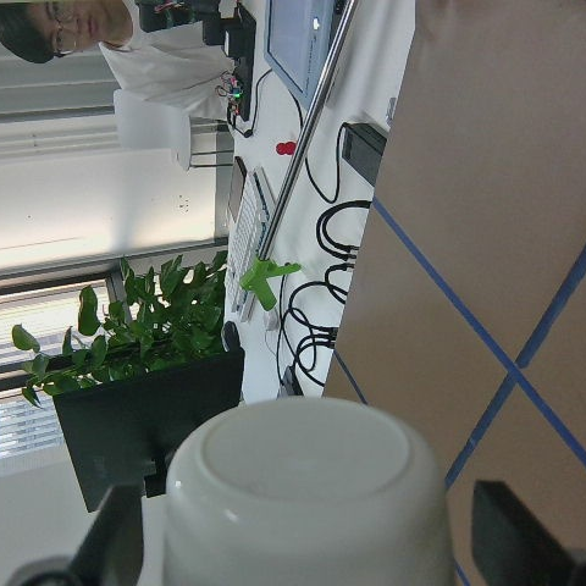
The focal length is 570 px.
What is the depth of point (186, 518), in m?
0.113
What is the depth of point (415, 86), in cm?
48.9
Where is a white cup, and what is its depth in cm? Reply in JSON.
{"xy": [292, 491], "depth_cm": 11.2}
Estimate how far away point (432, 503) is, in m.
0.115
